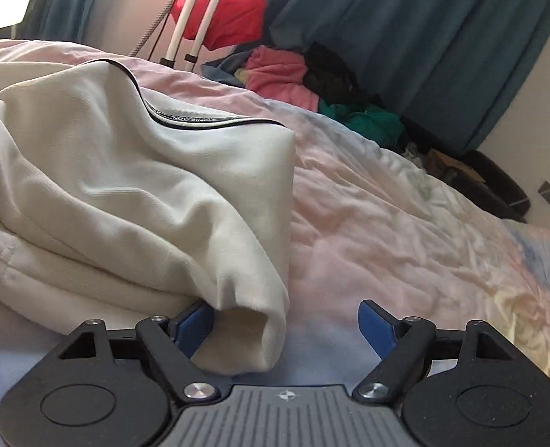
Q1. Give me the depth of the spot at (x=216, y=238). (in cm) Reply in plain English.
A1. Close to 13.6 centimetres.

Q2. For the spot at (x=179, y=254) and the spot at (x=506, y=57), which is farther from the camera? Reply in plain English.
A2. The spot at (x=506, y=57) sits farther back.

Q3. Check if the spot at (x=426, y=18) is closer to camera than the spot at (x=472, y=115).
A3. Yes.

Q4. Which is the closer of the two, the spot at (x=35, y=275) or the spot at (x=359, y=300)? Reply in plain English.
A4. The spot at (x=35, y=275) is the nearer one.

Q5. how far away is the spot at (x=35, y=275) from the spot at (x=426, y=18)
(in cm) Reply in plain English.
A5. Estimated: 170.3 centimetres.

